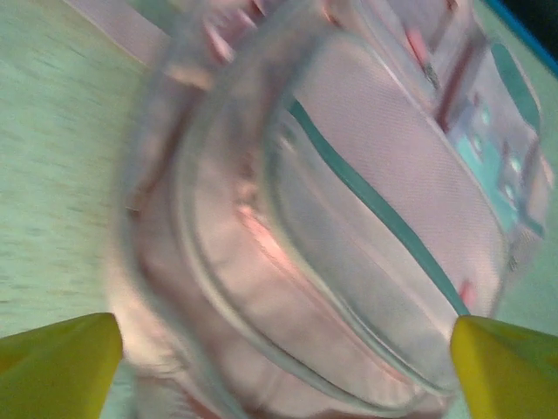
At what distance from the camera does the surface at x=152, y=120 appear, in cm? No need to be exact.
It's 18 cm away.
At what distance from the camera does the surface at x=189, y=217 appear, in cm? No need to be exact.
Around 17 cm.
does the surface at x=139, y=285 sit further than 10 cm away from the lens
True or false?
True
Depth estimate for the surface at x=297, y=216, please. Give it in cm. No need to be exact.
Maybe 19 cm.
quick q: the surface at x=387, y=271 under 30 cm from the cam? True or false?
True
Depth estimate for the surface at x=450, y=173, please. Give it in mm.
Somewhere near 249 mm.
